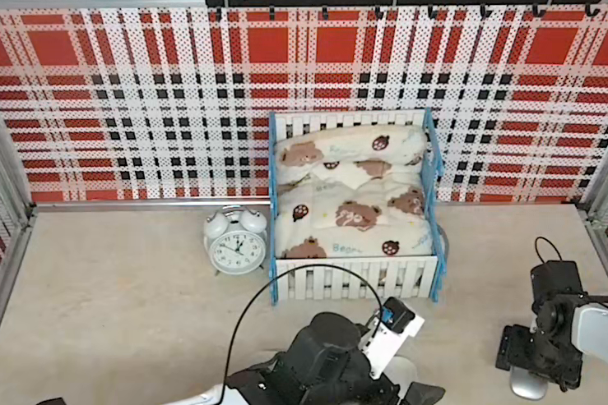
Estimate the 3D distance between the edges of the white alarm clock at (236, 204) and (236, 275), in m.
0.134
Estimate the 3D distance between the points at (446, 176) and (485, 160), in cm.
8.2
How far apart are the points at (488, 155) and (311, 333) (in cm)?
74.6
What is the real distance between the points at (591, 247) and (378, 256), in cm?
44.8
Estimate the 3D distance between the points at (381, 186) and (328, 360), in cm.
59.4
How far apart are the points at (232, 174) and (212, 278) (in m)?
0.261
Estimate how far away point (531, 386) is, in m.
0.998
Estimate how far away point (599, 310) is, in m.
0.679
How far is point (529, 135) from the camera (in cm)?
116.4
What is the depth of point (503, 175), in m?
1.229
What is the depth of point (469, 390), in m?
0.964
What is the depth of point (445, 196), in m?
1.273
